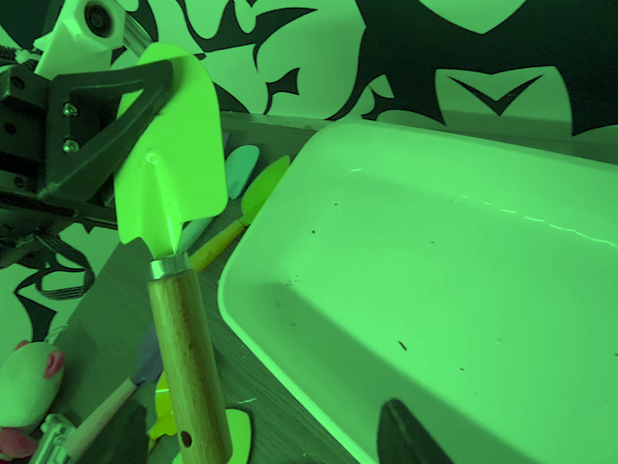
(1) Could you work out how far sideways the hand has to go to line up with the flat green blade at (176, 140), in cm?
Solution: left 4.4
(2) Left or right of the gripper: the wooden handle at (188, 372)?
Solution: left
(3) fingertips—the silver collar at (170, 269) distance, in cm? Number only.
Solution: 9.0
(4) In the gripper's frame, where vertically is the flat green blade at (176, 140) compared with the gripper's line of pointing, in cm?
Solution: up 2.7
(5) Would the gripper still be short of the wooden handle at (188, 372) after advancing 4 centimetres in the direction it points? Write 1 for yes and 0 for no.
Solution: 1
